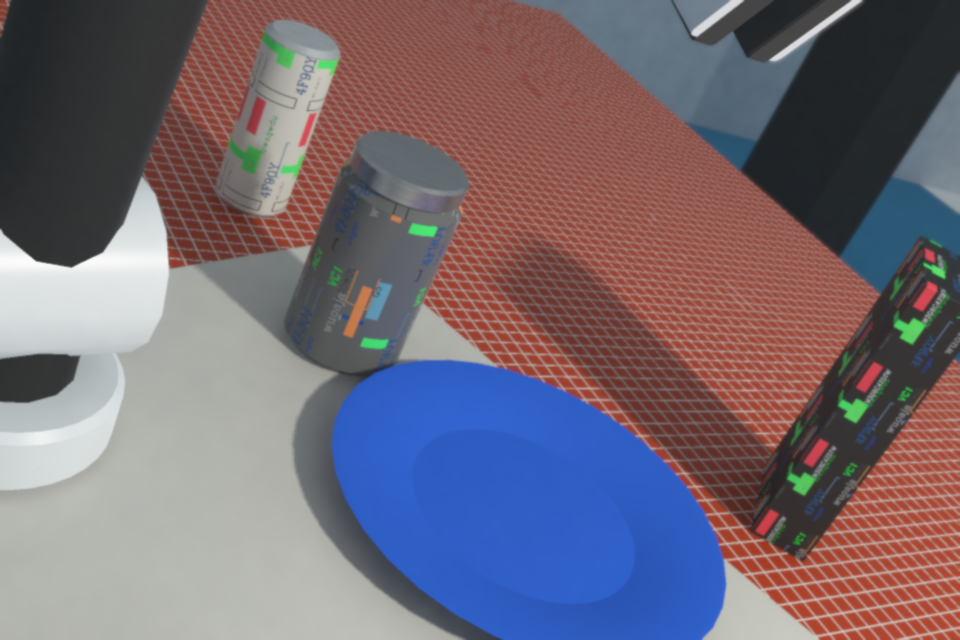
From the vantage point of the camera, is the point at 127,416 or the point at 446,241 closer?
the point at 127,416

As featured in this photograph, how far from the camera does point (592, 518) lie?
0.67 meters

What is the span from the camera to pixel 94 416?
530mm

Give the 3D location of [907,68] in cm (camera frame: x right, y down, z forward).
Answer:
(120.4, -70.8, 319.9)

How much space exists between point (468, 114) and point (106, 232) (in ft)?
2.40

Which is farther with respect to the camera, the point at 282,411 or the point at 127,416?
the point at 282,411

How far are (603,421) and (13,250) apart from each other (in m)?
0.40

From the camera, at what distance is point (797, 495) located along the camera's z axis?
0.72m

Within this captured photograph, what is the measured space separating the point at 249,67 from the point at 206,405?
1.684 ft

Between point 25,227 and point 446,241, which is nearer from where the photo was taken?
point 25,227

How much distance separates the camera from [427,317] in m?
0.80

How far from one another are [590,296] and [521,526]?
1.090 ft

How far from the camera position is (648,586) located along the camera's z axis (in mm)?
633

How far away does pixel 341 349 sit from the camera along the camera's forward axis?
0.68 metres

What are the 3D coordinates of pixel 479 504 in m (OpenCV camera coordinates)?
(0.000, 0.104, 0.640)

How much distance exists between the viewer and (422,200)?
25.09 inches

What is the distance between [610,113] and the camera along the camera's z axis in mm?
1378
